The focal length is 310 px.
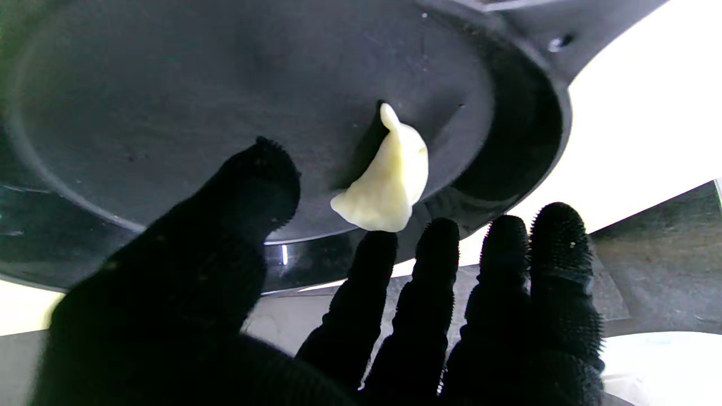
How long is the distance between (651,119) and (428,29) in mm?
184

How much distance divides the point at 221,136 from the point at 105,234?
0.080 m

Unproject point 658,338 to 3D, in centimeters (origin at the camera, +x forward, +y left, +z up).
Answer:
(46.7, -44.6, -20.6)

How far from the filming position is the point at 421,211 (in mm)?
222

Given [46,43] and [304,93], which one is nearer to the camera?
[46,43]

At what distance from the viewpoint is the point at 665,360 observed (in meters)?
0.461

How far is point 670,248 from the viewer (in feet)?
1.432

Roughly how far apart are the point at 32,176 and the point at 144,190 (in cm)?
3.5

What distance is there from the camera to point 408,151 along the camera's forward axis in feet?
0.457

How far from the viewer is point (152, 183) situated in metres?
0.135

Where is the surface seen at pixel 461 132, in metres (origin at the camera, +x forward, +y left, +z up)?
(0.154, -0.046, 0.037)

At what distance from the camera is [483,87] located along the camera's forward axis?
0.127 m

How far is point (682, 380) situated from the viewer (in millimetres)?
447

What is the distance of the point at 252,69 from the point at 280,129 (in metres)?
0.031

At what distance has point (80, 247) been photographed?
0.431 ft

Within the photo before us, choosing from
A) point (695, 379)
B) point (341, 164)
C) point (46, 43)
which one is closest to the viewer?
point (46, 43)

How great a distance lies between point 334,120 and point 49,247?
0.123 meters

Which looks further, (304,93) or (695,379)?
(695,379)

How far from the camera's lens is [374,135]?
14.2cm

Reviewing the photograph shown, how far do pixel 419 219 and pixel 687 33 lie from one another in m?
0.161

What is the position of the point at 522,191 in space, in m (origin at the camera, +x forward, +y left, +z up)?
(0.161, -0.080, 0.007)

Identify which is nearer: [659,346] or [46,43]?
[46,43]

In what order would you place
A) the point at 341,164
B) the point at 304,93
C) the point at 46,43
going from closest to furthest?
the point at 46,43 < the point at 304,93 < the point at 341,164
